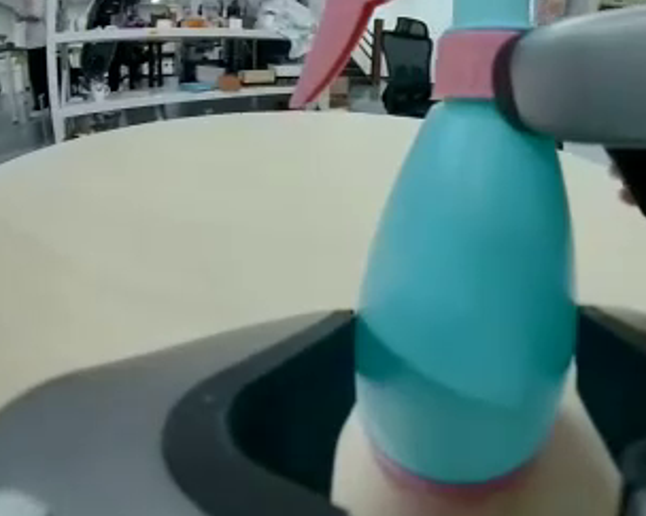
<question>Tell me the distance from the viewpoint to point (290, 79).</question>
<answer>approx. 234 cm</answer>
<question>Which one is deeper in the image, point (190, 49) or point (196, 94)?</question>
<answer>point (190, 49)</answer>
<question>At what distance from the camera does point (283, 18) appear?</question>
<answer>approx. 204 cm</answer>
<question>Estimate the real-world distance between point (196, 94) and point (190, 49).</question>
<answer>approx. 253 cm</answer>
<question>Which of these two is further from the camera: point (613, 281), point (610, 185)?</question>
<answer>point (610, 185)</answer>
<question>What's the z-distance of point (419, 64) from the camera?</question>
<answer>approx. 225 cm</answer>
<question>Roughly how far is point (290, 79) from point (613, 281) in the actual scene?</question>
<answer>approx. 261 cm</answer>
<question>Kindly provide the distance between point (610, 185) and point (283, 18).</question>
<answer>approx. 250 cm</answer>
